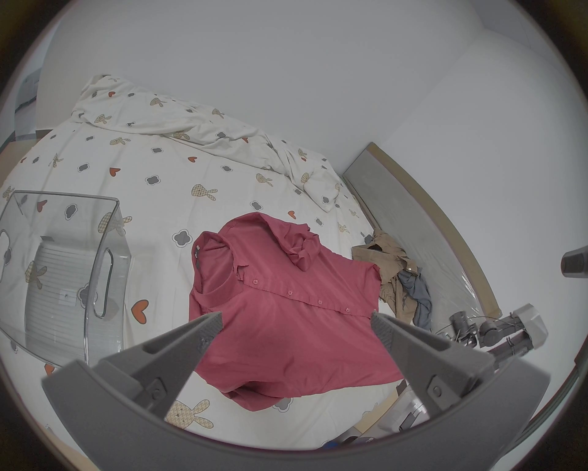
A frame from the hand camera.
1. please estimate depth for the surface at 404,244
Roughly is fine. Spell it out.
Eighty-six centimetres.
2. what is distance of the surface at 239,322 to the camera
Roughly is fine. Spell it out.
Twenty-eight centimetres.
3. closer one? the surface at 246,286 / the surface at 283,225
The surface at 246,286.
